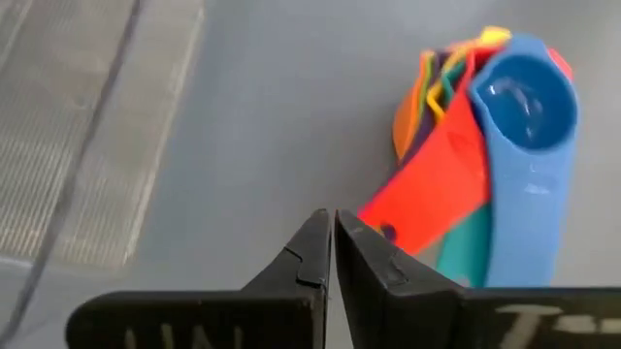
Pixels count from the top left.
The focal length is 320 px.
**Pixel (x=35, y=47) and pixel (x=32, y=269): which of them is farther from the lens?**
Pixel (x=35, y=47)

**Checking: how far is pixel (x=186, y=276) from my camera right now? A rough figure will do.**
195 mm

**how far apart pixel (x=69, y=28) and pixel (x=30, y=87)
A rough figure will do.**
50 mm

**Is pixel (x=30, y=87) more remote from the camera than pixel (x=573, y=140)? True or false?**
True

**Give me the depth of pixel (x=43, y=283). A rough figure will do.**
187 mm

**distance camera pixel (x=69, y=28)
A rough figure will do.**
221 mm

